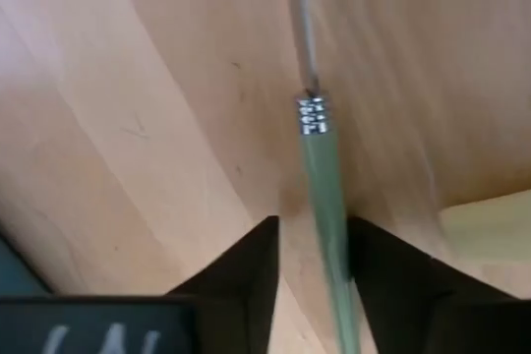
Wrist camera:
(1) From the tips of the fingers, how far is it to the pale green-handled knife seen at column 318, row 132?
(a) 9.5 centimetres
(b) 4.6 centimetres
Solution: b
